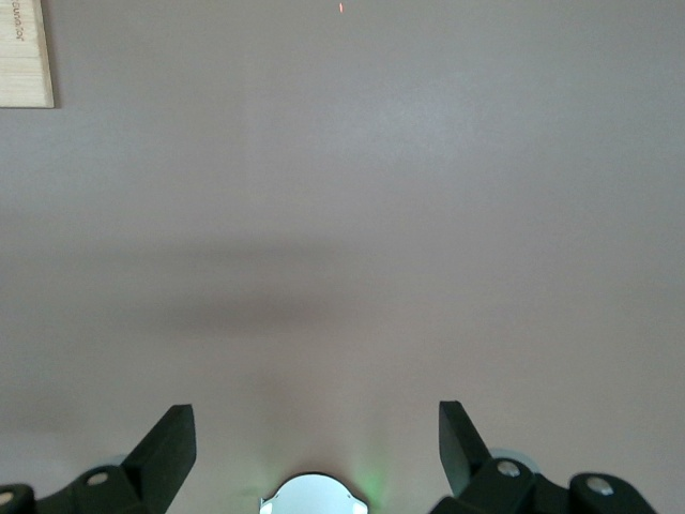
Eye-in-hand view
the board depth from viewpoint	0.578m
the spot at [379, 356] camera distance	0.668m
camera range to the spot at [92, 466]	0.714m
